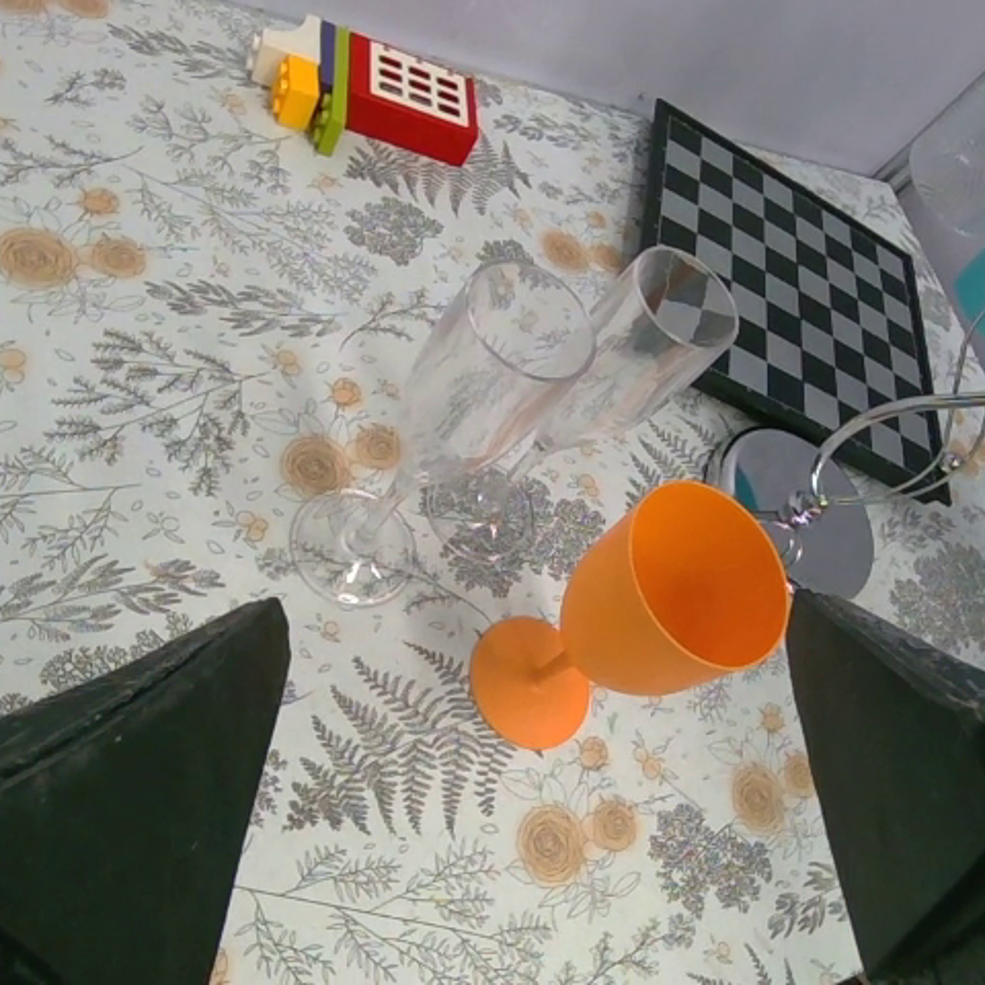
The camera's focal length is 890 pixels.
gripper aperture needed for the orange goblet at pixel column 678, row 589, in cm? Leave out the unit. 6.7
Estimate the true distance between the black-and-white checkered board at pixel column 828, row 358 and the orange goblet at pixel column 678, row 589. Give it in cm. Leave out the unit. 39.4
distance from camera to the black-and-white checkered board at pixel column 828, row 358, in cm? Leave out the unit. 73.5
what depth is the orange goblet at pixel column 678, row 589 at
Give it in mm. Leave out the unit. 419
